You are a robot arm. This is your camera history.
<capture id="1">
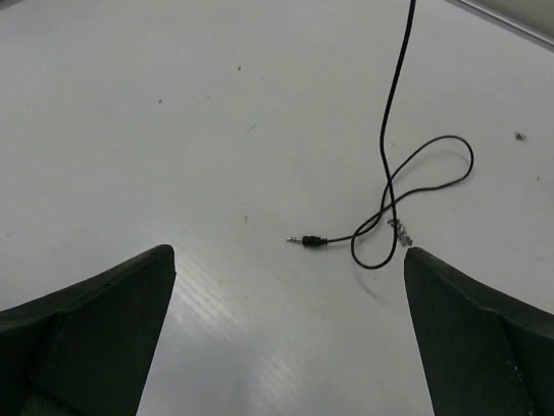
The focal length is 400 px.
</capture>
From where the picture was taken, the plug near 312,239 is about 0.33 meters away.
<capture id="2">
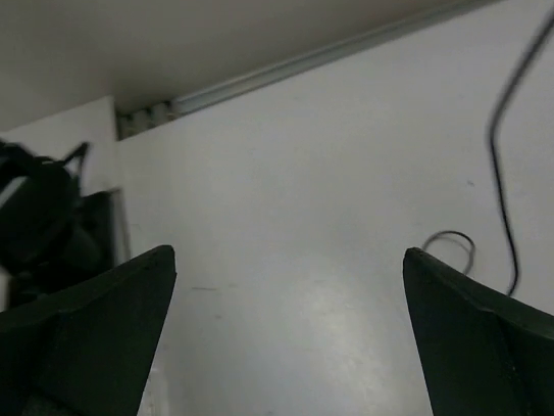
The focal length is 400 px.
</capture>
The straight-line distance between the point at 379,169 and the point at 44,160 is 0.31 meters.
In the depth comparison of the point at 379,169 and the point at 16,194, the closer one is the point at 16,194.
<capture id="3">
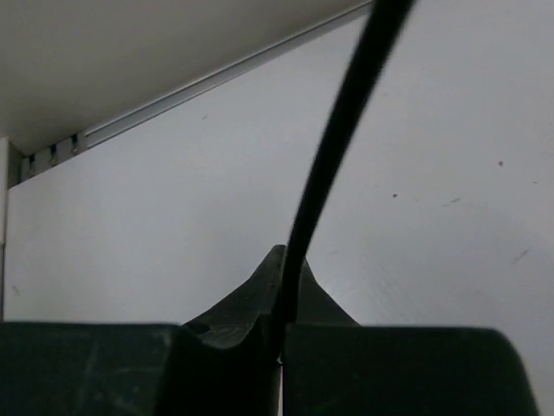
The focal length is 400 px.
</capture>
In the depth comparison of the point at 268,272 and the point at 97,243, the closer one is the point at 268,272.
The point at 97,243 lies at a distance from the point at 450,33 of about 0.44 meters.
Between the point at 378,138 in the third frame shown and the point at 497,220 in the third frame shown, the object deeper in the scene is the point at 378,138 in the third frame shown.
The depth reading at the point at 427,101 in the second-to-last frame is 0.47 meters.
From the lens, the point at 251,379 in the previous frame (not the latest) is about 0.32 meters away.
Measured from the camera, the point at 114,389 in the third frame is 0.03 meters away.
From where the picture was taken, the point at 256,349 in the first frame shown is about 0.29 meters away.
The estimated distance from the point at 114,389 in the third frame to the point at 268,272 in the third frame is 0.08 meters.
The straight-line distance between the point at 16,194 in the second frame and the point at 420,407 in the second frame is 0.33 meters.
